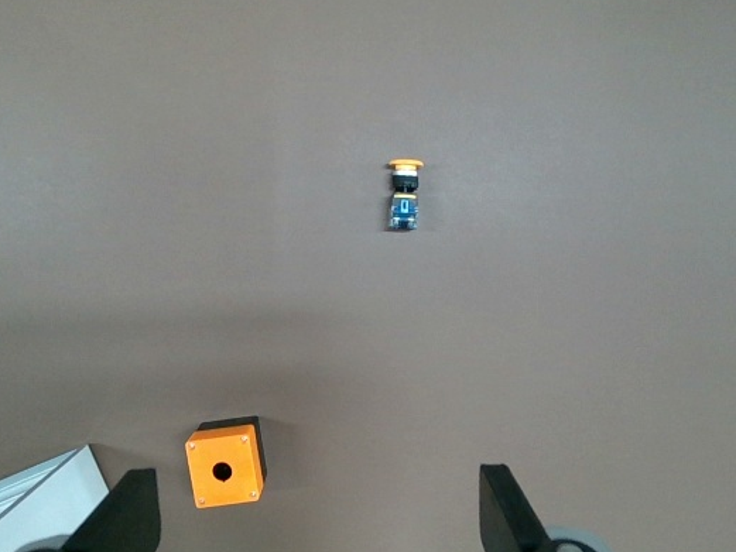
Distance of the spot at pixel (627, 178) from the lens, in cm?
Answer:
64.7 centimetres
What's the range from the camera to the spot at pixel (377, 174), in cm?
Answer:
64.0 centimetres
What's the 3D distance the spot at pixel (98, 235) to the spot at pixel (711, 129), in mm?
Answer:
732 millimetres
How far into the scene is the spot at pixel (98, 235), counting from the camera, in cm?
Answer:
63.8 centimetres
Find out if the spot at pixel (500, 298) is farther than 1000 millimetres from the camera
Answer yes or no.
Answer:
no
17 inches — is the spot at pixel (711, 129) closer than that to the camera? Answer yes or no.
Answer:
no
